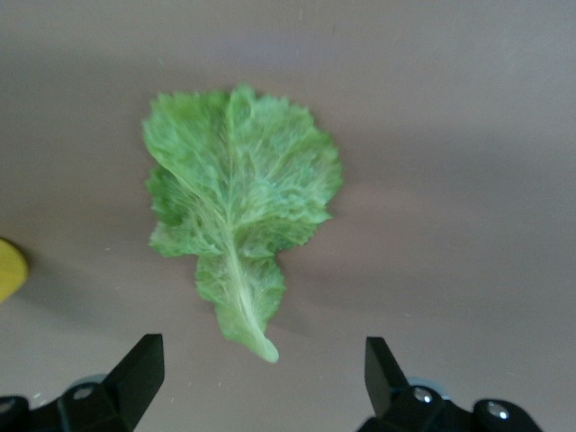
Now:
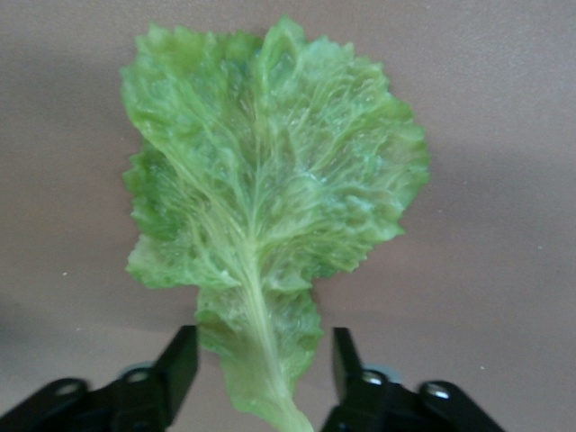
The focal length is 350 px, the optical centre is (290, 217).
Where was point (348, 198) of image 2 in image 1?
[290, 196]
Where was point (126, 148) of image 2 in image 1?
[146, 164]
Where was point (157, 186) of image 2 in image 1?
[167, 189]
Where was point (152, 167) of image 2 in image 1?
[164, 177]
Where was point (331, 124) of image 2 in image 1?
[277, 148]
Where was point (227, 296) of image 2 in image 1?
[216, 262]
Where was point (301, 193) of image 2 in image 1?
[257, 194]
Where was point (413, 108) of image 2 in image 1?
[336, 133]
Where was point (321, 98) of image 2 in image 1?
[269, 132]
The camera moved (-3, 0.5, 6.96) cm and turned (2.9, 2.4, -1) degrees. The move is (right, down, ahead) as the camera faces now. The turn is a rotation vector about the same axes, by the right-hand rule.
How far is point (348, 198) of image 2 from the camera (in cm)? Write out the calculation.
Match in image 1: (290, 196)
Lens distortion: small
Corrected for the turn = (290, 196) rotated by (-2.9, -2.4, 1) degrees = (276, 214)
Parallax in x = 276 - 348 = -72 px
Pixels from centre = 276 - 290 = -14 px
Depth = (focal length × move right - pixels from centre × move ahead) / parallax = (350 × (-3) - (-14) × 6.96) / (-72) = (-1050 - (-97.44)) / (-72) = -952.56 / (-72) = 13.2 cm
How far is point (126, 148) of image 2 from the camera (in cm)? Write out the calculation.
Match in image 1: (146, 164)
Lens distortion: small
Corrected for the turn = (146, 164) rotated by (-2.9, -2.4, 1) degrees = (130, 179)
Parallax in y = 179 - 148 = 31 px
Pixels from centre = 179 - 217 = -38 px
Depth = (focal length × move down - pixels from centre × move ahead) / parallax = (350 × 0.5 - (-38) × 6.96) / 31 = (175 - (-264.48)) / 31 = 439.48 / 31 = 14.2 cm
